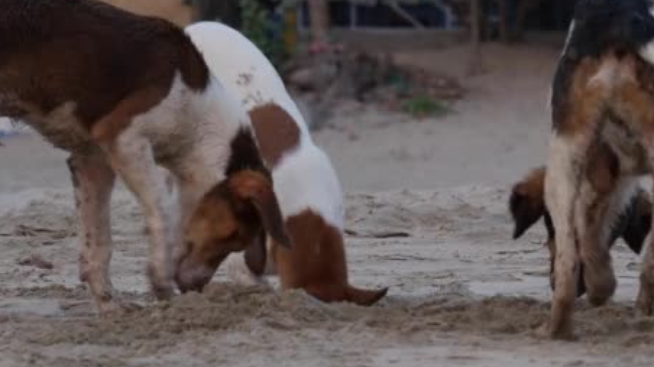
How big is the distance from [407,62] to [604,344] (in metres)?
12.6

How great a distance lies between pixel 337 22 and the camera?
22577 millimetres

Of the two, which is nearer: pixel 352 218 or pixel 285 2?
pixel 352 218

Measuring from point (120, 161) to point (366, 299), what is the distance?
3.67 ft

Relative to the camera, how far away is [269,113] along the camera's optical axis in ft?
26.2

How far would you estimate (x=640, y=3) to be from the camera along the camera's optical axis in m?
6.66

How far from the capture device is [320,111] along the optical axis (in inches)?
668

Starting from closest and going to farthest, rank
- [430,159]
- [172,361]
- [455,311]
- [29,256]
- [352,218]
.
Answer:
[172,361] < [455,311] < [29,256] < [352,218] < [430,159]

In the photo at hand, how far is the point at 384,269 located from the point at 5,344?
115 inches

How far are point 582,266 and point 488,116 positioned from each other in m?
9.74

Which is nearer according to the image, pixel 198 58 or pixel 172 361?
pixel 172 361

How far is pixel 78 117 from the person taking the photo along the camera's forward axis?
706cm

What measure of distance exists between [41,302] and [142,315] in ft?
3.36

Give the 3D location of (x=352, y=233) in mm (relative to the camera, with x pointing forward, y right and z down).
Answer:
(10313, 144, 284)

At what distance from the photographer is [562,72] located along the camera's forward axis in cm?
661

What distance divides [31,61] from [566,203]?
2.11 m

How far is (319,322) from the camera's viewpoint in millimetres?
6671

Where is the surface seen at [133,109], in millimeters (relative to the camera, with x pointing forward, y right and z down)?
(7060, -755, -291)

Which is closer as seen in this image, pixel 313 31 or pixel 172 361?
pixel 172 361

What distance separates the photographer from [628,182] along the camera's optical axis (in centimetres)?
712

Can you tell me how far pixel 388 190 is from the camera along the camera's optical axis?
13.8m

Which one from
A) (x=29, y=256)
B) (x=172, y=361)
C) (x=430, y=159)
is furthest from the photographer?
(x=430, y=159)

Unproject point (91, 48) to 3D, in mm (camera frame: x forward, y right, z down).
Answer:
(7019, -914, -526)
